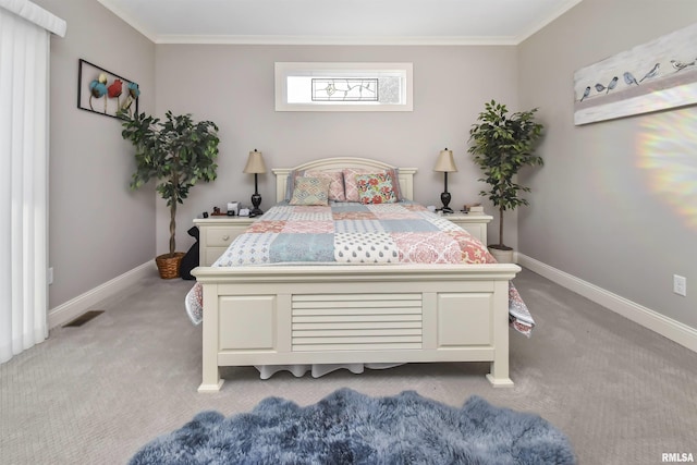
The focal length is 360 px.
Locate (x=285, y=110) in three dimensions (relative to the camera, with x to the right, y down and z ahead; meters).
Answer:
(-0.70, -1.36, 3.97)

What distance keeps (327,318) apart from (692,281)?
2208 mm

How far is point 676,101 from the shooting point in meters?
2.17

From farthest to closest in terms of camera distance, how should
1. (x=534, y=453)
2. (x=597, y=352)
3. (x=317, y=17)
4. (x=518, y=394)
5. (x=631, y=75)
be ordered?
1. (x=317, y=17)
2. (x=631, y=75)
3. (x=597, y=352)
4. (x=518, y=394)
5. (x=534, y=453)

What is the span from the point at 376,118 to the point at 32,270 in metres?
3.30

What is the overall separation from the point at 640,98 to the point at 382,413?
8.64ft

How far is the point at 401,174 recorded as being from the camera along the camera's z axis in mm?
3998

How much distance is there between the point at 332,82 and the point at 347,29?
0.56 metres

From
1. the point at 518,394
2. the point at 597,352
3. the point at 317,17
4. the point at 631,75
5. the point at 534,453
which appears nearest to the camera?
the point at 534,453

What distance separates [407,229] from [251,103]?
2.81 metres

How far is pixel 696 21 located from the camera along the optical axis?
6.73 feet

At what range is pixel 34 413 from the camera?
1499 mm

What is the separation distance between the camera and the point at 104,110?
301 cm

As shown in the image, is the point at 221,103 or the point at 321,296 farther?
the point at 221,103

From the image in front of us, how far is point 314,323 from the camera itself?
1706mm

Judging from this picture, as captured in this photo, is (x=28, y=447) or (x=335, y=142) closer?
(x=28, y=447)

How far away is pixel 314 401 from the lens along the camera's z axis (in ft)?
5.24

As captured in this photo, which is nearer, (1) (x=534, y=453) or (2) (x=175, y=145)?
(1) (x=534, y=453)

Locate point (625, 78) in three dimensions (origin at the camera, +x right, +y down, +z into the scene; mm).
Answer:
(1960, -1086, 2518)

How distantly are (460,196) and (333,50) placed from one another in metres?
2.18

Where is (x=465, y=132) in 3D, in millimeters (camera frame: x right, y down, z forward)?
(1341, -1148, 4078)

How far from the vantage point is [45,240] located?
2.25m

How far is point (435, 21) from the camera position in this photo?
353 centimetres
